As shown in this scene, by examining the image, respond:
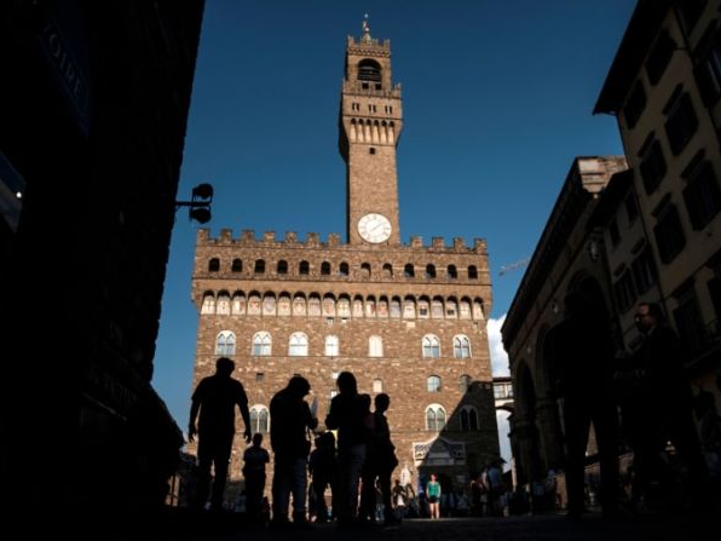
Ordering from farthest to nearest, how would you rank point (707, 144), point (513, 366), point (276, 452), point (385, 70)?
1. point (385, 70)
2. point (513, 366)
3. point (707, 144)
4. point (276, 452)

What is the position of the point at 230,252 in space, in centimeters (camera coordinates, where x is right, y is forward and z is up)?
(-733, 3100, 102)

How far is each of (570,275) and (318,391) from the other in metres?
14.3

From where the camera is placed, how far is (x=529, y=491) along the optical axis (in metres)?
20.8

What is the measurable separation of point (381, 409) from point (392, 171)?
97.3 ft

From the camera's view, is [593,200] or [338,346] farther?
[338,346]

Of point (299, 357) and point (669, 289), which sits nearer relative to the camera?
point (669, 289)

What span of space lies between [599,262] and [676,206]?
442 centimetres

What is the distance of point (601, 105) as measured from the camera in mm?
17795

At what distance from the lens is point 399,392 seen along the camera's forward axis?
29.3 metres

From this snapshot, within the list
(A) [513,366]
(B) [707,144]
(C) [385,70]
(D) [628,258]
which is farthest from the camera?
(C) [385,70]

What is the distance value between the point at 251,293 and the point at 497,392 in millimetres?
24220

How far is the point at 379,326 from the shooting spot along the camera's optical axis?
30.6 meters

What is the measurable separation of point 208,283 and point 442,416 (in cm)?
1449

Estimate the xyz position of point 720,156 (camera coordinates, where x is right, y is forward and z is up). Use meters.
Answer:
(8.17, 12.31, 2.58)

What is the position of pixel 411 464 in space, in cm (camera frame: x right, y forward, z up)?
(261, 2770, -981)

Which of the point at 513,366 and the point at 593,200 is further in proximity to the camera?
the point at 513,366

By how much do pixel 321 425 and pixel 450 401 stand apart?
7101mm

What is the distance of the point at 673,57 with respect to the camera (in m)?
14.1

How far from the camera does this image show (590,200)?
60.6ft

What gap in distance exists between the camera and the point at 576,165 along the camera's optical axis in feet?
61.5

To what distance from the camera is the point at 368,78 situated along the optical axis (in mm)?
40374

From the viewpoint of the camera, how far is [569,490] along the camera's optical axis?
4650mm
